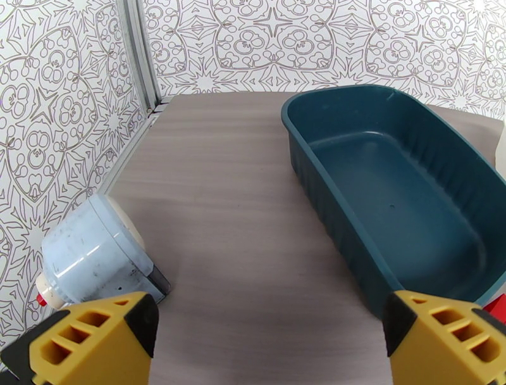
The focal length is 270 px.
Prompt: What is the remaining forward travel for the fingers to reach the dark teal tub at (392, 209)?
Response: 13.3 centimetres

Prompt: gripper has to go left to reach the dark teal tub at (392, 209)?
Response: No

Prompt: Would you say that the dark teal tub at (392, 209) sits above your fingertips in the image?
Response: Yes

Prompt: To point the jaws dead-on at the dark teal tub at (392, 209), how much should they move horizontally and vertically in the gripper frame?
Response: 12.2 centimetres right and 3.9 centimetres down

